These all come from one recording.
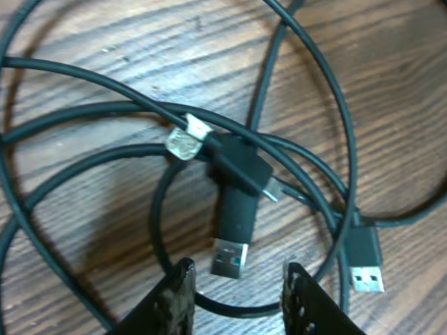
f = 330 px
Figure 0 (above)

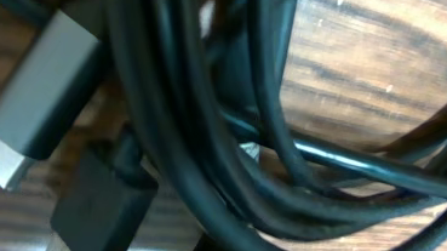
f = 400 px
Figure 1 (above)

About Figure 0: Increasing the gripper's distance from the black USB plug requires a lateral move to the left.
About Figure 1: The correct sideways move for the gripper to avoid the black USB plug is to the right.
